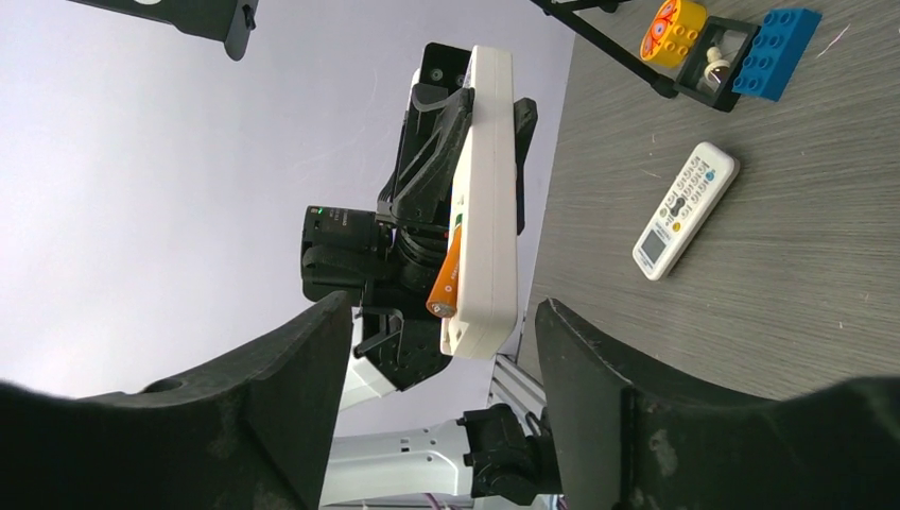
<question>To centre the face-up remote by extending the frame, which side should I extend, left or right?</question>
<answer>Right.</answer>
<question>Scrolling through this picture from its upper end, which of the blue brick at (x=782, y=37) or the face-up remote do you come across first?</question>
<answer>The blue brick.</answer>
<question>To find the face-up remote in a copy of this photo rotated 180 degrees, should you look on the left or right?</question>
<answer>Left.</answer>
